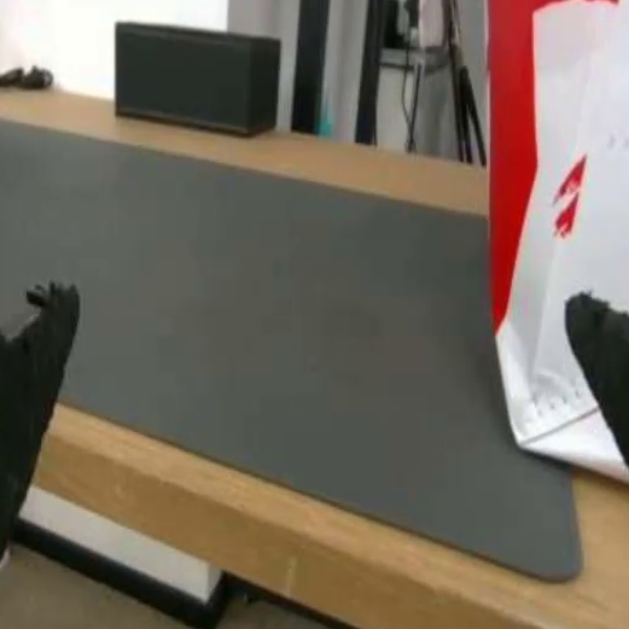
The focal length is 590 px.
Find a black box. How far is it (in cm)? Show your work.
Pixel: (198, 79)
Edge pixels: (116, 71), (278, 88)
Span in the image = √((278 - 116)² + (88 - 71)²) = 163 px
Physical span ≈ 22.5 cm
Distance = focal length · physical span / span in the image = 590 · 22.5 / 163 = 81.4 cm
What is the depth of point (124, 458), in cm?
25.5
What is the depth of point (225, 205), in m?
0.531
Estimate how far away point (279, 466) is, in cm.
25.1
